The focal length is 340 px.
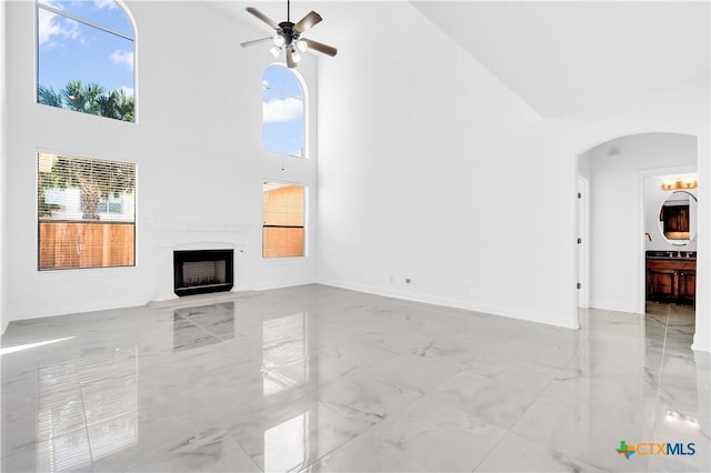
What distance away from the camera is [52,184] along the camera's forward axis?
16.4 ft

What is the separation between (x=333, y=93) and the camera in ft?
25.4

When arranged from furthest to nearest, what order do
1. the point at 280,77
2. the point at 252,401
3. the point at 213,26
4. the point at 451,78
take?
the point at 280,77, the point at 213,26, the point at 451,78, the point at 252,401

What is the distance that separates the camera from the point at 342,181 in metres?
7.54

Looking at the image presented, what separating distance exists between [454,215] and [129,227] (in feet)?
17.7

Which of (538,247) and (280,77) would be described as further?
(280,77)

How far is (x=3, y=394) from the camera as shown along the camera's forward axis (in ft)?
8.27

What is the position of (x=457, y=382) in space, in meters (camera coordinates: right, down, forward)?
(0.81, 1.17, 2.73)

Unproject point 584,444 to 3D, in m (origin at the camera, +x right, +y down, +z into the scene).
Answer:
(1.31, 1.19, 1.95)

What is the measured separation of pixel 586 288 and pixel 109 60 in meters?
8.66

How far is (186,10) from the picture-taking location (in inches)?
245

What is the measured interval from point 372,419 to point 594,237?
5213 millimetres

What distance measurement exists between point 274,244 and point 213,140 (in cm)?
247

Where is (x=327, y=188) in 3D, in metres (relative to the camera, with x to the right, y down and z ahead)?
(-0.66, -1.12, 7.93)

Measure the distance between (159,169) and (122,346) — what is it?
11.1ft

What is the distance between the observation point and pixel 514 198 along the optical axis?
4.94 meters

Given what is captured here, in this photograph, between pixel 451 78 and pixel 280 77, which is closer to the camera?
pixel 451 78

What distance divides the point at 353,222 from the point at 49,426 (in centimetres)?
569

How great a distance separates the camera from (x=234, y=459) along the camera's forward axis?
1800 millimetres

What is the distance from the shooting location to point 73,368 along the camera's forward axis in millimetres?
3051

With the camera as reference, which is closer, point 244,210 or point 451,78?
point 451,78

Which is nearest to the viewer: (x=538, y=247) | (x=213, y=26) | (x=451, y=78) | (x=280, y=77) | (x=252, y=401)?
(x=252, y=401)

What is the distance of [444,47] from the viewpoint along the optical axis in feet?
18.4
